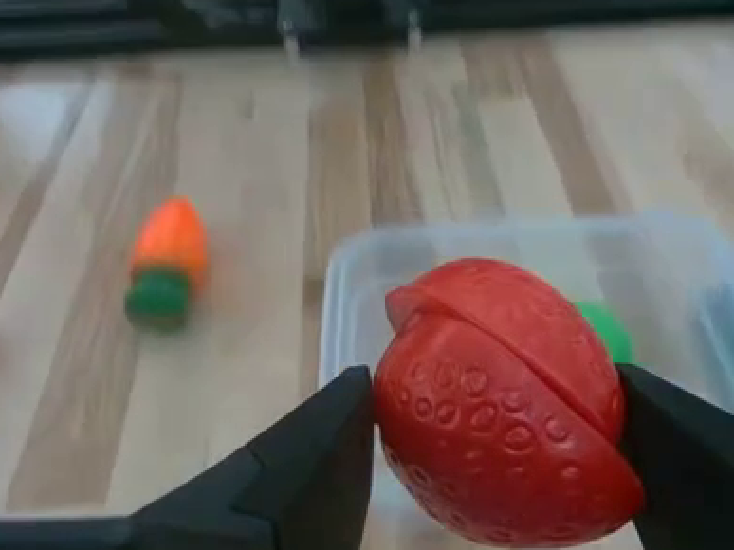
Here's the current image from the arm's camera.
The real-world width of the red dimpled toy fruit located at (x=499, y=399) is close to 0.037 meters.
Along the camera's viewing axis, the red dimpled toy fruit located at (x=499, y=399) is 0.087 meters out.
